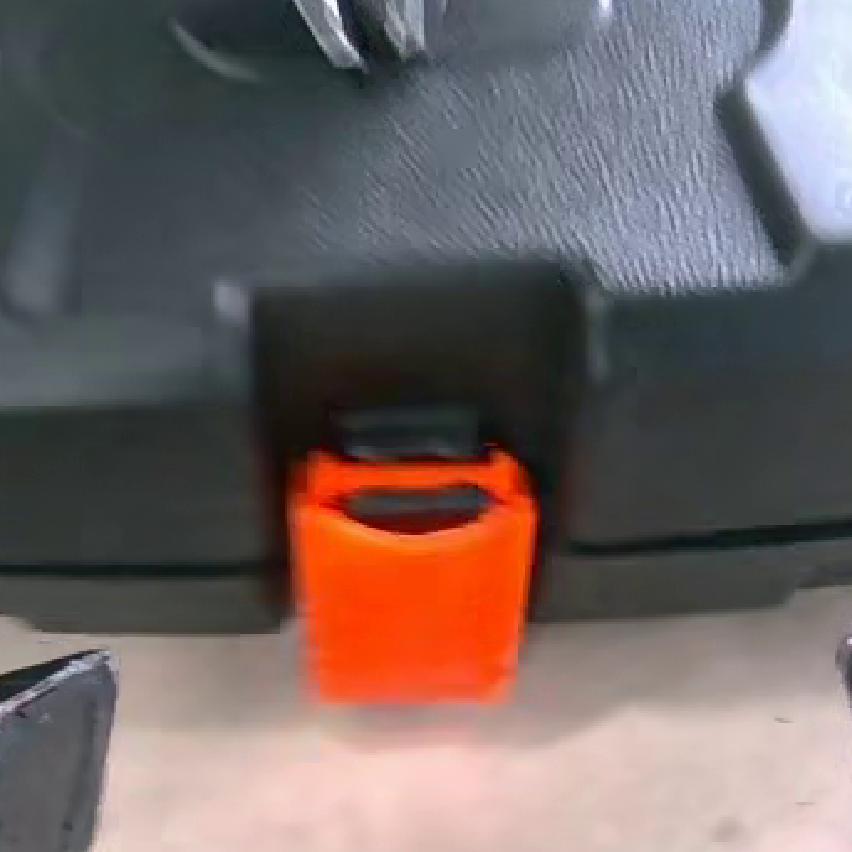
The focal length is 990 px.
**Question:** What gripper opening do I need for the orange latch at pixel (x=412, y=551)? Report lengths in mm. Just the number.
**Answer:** 28

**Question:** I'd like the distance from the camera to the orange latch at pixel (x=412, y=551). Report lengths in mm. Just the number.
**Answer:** 109

